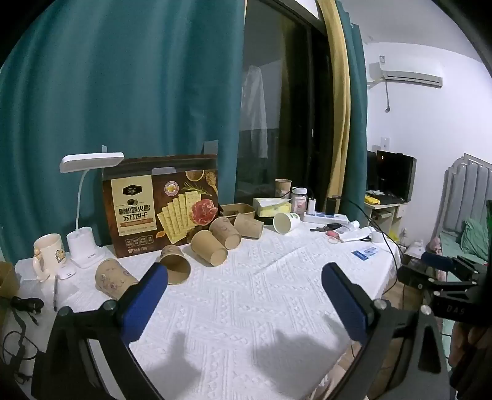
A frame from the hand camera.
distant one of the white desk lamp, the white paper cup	the white paper cup
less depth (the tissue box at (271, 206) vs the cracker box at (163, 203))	the cracker box
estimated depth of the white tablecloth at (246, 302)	34cm
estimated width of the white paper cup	9cm
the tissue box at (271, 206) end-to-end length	14cm
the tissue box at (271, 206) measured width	8cm
